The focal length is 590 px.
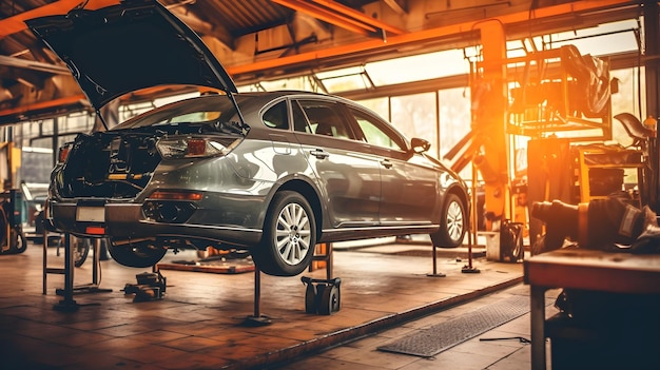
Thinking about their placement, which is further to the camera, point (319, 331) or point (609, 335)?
point (319, 331)

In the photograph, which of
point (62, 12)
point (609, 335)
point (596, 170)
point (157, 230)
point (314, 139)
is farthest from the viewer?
point (62, 12)

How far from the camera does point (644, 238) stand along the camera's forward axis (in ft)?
7.37

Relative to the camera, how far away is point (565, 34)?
10742 mm

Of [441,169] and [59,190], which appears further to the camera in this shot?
[441,169]

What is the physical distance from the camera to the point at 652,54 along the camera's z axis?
964cm

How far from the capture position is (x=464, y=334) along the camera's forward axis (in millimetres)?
4285

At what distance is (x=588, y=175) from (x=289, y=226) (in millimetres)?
4411

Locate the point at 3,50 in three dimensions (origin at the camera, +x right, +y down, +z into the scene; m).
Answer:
(-7.75, -3.21, 13.93)

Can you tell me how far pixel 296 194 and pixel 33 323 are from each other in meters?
2.15

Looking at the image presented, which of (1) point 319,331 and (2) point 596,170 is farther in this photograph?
(2) point 596,170

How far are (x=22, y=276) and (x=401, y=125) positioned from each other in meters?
8.76

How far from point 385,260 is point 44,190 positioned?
40.9 ft

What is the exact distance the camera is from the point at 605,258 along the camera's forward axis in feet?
6.77

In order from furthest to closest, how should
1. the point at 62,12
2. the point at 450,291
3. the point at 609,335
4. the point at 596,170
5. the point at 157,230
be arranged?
the point at 62,12 → the point at 596,170 → the point at 450,291 → the point at 157,230 → the point at 609,335

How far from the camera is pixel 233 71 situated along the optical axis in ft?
43.1

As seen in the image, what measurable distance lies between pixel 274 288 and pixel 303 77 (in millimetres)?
8638

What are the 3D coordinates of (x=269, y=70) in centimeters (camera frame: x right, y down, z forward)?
(-132, -250, 1274)

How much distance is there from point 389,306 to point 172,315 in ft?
5.88

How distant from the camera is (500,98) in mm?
8680

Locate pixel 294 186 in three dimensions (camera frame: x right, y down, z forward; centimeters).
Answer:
(-28, 1, 459)

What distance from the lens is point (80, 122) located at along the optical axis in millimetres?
18078

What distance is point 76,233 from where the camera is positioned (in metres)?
4.26
